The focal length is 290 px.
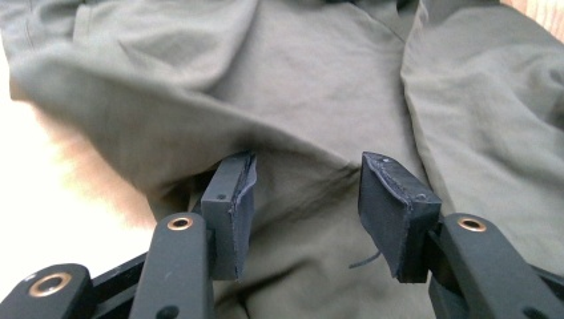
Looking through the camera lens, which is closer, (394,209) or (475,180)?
(394,209)

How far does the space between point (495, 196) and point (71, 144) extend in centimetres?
23.8

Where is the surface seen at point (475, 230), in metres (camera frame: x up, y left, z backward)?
(-0.016, -0.043, -0.064)

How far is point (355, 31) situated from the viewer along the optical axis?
0.743ft

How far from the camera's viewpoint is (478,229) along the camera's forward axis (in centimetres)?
6.4

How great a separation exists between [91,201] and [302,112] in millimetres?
122

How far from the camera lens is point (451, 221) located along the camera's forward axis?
0.067 meters

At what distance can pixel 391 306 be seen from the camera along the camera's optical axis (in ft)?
0.371

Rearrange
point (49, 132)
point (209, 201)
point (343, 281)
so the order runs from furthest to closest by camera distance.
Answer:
point (49, 132) → point (343, 281) → point (209, 201)

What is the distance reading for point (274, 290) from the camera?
0.364 feet

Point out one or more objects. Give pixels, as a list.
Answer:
- fabric [313,85]

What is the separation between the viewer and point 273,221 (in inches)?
4.87

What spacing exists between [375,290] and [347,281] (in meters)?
0.012

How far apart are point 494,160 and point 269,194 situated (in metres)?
0.154

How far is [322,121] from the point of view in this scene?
17.9cm

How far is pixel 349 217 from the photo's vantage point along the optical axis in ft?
0.425

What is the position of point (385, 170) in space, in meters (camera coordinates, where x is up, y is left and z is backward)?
(-0.003, -0.031, -0.087)
